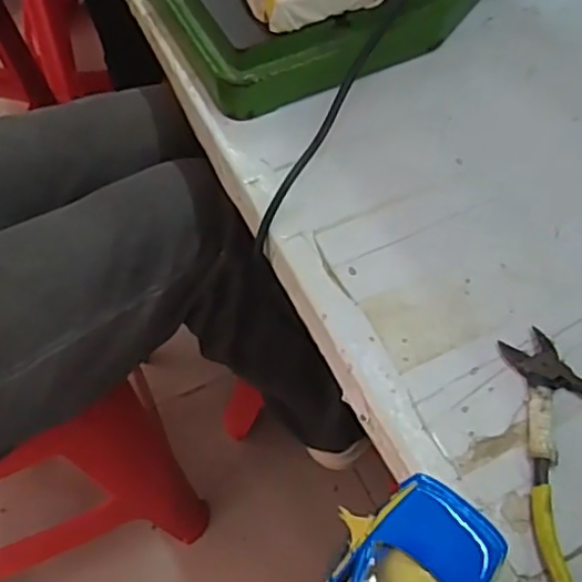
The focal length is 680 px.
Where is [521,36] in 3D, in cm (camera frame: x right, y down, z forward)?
(19.4, -21.4, 57.7)

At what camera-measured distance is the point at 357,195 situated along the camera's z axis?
1.586 ft

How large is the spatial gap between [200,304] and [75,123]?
21.1 cm

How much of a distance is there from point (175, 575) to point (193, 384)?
13.02 inches

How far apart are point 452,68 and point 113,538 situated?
87.3 cm

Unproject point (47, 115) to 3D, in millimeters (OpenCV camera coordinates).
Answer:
(-236, -170, 660)

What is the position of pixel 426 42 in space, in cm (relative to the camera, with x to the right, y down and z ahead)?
(11.1, -20.3, 56.1)

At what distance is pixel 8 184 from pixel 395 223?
38.0 cm

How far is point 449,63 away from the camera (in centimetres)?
55.7

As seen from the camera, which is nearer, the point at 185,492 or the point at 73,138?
the point at 73,138

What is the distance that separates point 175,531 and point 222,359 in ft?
1.606

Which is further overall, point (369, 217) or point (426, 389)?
point (369, 217)

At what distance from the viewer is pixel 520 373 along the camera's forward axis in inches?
16.03

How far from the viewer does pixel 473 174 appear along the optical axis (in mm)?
496

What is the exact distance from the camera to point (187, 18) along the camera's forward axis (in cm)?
54.3

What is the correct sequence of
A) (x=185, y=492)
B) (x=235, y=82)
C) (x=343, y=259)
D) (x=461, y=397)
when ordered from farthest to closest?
1. (x=185, y=492)
2. (x=235, y=82)
3. (x=343, y=259)
4. (x=461, y=397)

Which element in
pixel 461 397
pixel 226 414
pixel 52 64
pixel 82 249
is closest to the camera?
pixel 461 397

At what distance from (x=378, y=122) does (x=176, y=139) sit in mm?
209

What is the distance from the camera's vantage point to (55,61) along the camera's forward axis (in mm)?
1462

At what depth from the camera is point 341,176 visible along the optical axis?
1.613 ft

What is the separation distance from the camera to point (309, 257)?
0.460 m

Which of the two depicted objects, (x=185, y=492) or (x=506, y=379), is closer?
(x=506, y=379)

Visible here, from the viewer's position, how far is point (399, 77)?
543 millimetres
